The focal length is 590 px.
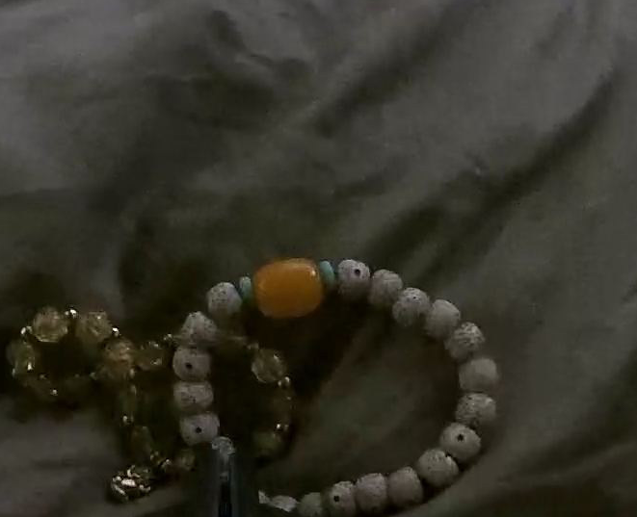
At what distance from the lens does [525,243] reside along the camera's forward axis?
5.47 inches

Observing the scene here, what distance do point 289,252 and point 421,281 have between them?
0.030 metres

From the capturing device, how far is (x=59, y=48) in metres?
0.145

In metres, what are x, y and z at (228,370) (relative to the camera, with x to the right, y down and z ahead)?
(-0.019, 0.024, 0.124)

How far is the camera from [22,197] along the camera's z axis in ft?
0.391

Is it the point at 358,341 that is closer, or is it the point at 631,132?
the point at 358,341

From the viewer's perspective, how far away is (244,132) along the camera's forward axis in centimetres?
14.1

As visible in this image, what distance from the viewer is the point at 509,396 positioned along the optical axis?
0.397ft

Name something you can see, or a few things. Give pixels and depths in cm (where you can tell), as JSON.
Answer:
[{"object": "amber bead", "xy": [289, 289], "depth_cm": 12.5}, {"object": "yellow crystal bracelet", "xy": [84, 358]}, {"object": "grey duvet", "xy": [325, 89], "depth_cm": 14.8}]

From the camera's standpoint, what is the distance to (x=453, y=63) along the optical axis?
15.8 cm

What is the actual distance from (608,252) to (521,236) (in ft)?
0.073

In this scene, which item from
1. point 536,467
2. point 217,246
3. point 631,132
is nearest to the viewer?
point 536,467

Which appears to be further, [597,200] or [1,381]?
[597,200]

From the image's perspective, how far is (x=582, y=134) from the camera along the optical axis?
154mm

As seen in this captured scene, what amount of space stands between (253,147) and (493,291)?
0.213 feet

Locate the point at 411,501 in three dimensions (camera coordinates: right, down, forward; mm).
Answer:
(20, 48, 111)

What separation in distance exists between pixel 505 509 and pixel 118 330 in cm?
9.0

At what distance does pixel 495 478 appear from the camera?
0.364 ft
